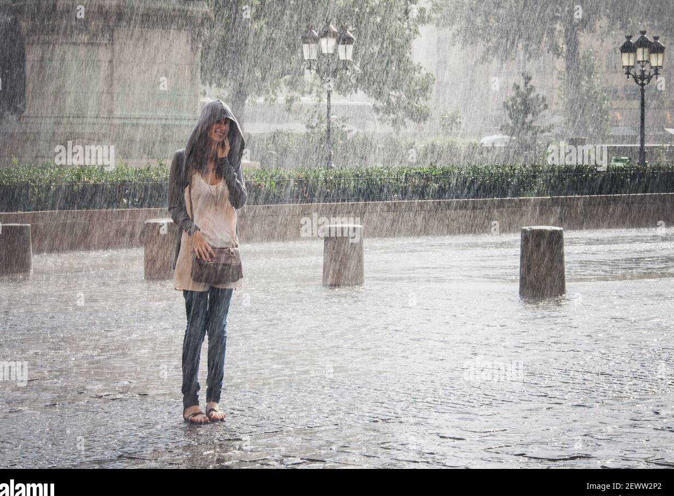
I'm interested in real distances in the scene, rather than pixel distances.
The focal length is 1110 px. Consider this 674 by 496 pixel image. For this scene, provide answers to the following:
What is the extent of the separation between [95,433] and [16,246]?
9.49 metres

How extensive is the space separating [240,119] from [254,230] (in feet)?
68.7

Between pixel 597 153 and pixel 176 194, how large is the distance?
122ft

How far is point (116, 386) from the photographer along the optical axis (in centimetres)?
799

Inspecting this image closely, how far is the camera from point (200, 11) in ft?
83.1

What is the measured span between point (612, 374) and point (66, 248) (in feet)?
42.0

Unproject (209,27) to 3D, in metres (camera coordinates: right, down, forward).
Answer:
(-3.83, -6.64, 33.45)

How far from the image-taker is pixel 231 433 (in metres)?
6.57

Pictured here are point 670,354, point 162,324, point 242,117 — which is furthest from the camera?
point 242,117

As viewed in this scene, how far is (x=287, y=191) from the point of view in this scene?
22.4m

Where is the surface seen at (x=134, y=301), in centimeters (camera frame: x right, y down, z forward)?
(-231, 61, 1265)

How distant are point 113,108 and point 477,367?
58.2ft

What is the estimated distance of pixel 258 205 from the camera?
2090 centimetres

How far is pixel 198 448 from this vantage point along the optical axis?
6.21 metres

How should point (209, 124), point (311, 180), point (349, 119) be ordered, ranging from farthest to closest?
point (349, 119) → point (311, 180) → point (209, 124)

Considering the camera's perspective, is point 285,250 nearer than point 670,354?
No

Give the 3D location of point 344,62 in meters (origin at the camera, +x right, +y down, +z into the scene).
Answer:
(0.16, -4.27, 25.52)

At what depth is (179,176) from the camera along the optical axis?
22.4ft

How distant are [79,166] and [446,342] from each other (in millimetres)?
15808

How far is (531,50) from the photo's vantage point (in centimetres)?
6457

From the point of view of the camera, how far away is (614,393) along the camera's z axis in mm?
7604
